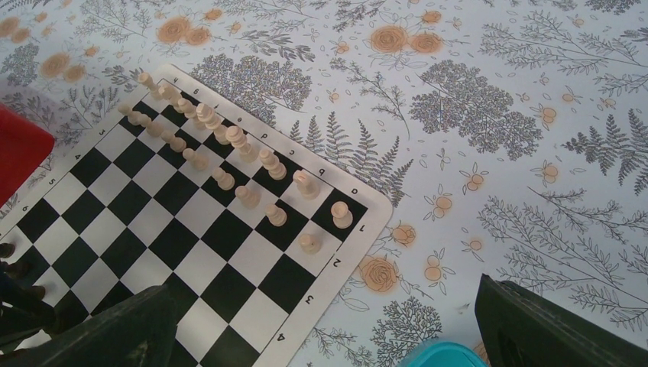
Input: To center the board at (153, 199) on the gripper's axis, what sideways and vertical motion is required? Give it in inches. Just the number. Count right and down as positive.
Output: [-7.2, 3.2]
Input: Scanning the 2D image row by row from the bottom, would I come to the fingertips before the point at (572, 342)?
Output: no
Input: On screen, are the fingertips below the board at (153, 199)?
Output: yes
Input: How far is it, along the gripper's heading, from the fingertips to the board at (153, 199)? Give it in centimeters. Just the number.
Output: 21.7
